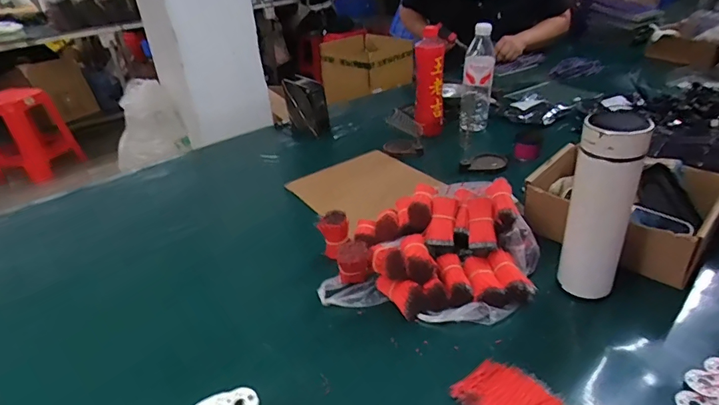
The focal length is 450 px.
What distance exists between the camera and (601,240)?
1.769 feet

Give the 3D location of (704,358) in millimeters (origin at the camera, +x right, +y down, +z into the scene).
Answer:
(357, 162, 470)

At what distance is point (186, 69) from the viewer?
5.736ft

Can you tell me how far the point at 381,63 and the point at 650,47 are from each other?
119.2cm

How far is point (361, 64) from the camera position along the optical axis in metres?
2.250

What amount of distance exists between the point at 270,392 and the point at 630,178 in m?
0.444

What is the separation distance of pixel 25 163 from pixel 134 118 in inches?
34.18

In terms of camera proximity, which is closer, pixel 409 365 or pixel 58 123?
pixel 409 365

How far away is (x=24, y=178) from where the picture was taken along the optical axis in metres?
2.295

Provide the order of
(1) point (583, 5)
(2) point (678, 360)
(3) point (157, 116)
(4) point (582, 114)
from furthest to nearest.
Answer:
(3) point (157, 116), (1) point (583, 5), (4) point (582, 114), (2) point (678, 360)

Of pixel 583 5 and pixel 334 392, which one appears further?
pixel 583 5

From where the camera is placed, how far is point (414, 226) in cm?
60.7

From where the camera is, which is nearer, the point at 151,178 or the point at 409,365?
the point at 409,365

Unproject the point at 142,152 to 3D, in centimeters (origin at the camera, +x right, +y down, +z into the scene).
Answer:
(-89.3, -20.4, 186.5)

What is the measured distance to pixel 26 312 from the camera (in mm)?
707

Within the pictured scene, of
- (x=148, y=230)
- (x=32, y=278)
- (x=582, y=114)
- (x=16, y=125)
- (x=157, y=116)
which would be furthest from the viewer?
(x=16, y=125)

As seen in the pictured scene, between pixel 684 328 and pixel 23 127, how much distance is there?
8.777ft

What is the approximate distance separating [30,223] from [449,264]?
662 millimetres

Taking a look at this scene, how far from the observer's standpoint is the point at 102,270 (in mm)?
778

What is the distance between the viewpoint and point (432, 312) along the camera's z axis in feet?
1.807

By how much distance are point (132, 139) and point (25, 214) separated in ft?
3.964

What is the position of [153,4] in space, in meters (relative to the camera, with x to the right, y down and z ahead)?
(-0.763, -0.733, 1.680)

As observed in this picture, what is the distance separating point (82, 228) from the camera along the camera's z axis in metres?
0.769
